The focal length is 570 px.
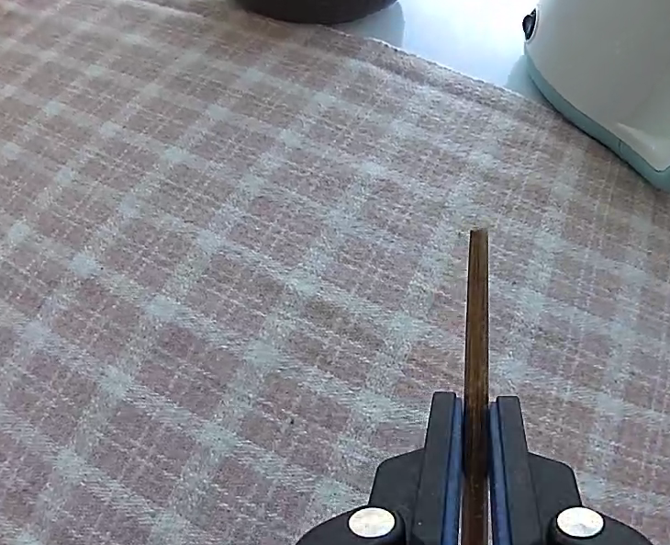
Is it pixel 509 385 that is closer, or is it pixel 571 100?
pixel 509 385

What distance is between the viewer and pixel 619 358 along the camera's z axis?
23.6cm

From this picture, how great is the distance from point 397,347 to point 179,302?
97 mm

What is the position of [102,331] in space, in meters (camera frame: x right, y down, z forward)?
(-0.103, 0.025, 0.232)

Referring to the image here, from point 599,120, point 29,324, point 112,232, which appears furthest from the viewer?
point 599,120

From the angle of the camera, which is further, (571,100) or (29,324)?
(571,100)

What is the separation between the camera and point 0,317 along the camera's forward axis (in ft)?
0.760

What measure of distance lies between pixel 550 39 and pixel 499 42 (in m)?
0.072

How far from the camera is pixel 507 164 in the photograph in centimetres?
30.0

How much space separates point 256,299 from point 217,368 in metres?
0.036

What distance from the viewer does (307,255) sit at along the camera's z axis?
0.260m

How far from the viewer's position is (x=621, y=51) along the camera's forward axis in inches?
10.51

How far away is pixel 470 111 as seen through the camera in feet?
1.068

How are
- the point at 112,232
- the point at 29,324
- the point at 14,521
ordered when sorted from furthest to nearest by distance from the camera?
the point at 112,232 → the point at 29,324 → the point at 14,521

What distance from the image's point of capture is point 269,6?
13.97 inches

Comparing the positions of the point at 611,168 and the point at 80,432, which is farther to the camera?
the point at 611,168

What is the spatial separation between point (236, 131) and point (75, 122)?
0.101 m

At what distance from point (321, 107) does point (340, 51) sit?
59 mm

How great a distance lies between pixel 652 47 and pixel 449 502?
272 millimetres

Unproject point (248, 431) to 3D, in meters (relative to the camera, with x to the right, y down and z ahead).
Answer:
(-0.035, 0.061, 0.213)

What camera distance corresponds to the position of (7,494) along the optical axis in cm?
19.0

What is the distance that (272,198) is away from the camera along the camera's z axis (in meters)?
0.276

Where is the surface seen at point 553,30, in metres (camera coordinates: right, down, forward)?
(0.127, -0.149, 0.304)
